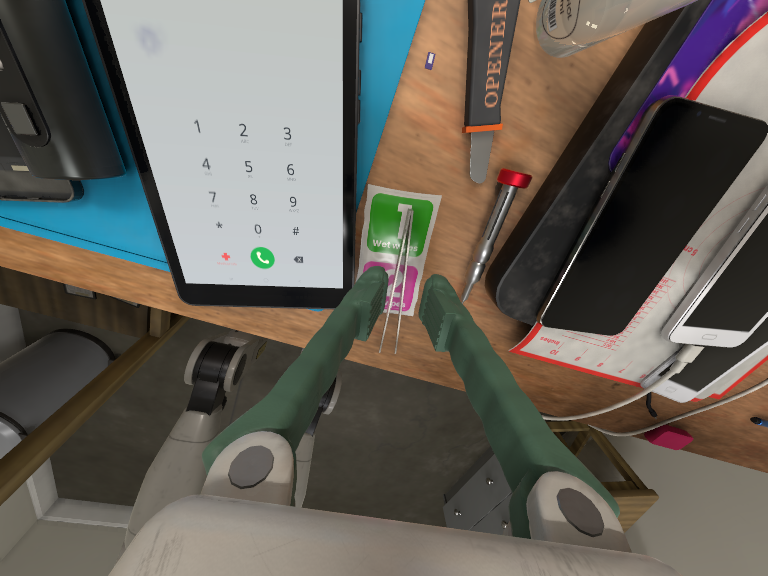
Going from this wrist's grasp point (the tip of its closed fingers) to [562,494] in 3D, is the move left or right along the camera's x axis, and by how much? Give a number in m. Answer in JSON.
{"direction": "right", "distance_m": 0.030}

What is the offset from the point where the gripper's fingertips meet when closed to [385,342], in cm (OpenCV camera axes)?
(-1.2, 4.4, 5.9)

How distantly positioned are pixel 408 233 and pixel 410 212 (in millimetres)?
14

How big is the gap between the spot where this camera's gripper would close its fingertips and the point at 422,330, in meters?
0.067

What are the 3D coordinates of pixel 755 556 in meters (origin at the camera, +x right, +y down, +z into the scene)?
(1.229, 0.888, 0.897)

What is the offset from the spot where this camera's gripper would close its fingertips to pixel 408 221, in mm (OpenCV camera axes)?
(3, -47, 1)

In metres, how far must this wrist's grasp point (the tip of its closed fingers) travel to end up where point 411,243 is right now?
0.039

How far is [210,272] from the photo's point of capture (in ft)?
0.608

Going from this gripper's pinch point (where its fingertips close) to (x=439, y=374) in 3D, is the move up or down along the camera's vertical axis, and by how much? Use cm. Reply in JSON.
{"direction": "down", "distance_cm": 7.9}

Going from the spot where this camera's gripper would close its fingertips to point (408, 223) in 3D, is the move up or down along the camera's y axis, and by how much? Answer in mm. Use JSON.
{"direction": "up", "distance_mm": 46}

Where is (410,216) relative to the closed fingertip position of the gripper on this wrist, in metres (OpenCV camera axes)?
(0.004, -0.050, 0.001)

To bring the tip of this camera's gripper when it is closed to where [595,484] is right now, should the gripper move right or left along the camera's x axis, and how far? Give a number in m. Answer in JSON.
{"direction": "right", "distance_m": 0.042}

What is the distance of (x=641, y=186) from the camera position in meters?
0.153

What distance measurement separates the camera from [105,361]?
109.6cm

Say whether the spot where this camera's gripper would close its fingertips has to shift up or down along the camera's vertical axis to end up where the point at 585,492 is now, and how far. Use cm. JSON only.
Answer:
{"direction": "down", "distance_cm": 4.6}

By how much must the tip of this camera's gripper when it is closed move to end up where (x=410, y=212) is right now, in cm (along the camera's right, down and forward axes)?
(0.4, -5.2, -0.1)

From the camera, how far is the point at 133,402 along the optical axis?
49.88 inches

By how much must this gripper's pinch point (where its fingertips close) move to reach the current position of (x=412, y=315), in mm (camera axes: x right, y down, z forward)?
(10, 19, 46)
